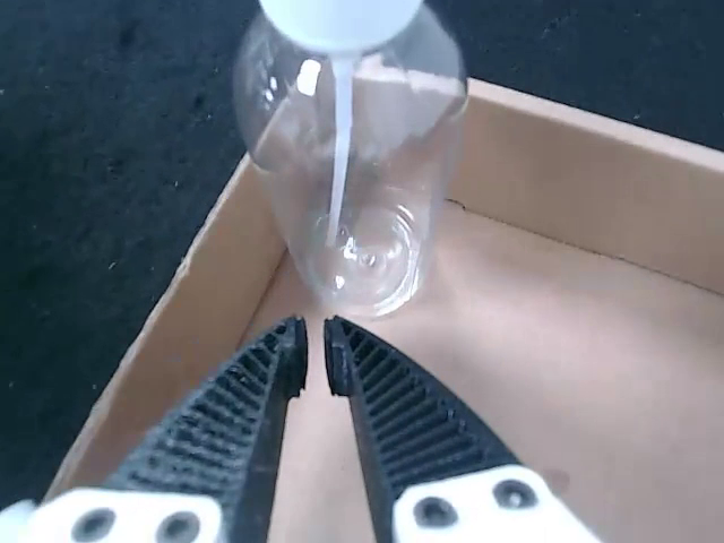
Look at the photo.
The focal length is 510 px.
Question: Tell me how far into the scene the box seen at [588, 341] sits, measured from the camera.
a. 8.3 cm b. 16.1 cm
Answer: b.

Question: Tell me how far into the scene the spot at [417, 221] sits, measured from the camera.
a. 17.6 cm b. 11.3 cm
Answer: a.

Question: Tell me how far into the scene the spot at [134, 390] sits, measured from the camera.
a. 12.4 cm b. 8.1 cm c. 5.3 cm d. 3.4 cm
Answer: a.

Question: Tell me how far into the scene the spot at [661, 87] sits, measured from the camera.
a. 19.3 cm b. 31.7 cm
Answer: a.

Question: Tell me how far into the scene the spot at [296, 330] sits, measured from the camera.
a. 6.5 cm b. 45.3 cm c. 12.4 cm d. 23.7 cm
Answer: c.

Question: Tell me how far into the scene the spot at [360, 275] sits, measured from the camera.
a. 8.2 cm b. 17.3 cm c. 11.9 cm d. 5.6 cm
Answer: b.

